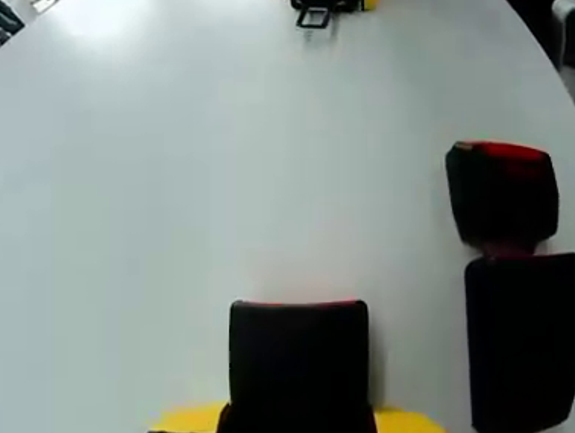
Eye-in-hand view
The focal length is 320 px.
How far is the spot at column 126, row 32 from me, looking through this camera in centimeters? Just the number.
25.2
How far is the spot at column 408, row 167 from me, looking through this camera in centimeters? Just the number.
15.0
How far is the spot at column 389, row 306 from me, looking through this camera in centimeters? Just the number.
12.8
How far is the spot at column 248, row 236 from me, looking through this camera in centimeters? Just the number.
15.1
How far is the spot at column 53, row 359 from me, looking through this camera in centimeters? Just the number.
14.6
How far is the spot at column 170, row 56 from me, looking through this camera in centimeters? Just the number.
21.6
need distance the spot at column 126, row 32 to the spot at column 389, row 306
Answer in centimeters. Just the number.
32.5
